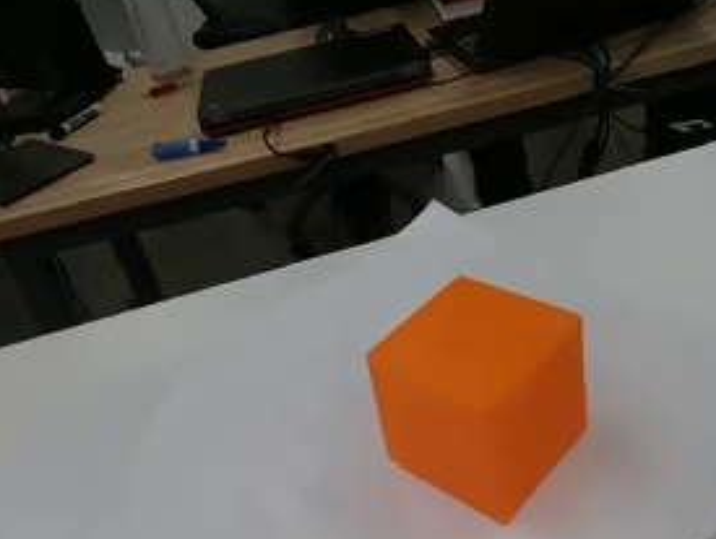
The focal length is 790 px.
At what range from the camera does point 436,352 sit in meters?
0.251

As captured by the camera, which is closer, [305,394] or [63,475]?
[305,394]

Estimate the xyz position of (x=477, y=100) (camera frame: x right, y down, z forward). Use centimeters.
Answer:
(16.7, -23.7, 110.6)

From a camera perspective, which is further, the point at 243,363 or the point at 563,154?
the point at 563,154

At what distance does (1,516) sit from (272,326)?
0.789 feet

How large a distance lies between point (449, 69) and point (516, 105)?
6.17 inches

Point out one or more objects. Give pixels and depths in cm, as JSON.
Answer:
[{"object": "cube", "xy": [480, 394], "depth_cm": 23.3}, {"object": "wooden desk", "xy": [144, 149], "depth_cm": 123.1}, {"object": "paper", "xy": [188, 462], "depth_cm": 30.4}]

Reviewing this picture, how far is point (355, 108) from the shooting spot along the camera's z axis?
1.176 metres

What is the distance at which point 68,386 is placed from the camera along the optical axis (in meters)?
0.569

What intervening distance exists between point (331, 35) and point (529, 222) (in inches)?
36.38

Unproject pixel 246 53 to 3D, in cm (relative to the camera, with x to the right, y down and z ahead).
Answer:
(-21.4, -41.4, 152.7)

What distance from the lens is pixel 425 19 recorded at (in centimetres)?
146.8

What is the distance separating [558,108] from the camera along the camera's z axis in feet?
3.699

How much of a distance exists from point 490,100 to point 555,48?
152 mm

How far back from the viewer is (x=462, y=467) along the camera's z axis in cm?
24.9

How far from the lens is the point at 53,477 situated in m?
0.498

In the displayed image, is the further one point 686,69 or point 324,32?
point 324,32

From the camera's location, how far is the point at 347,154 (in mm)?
1131
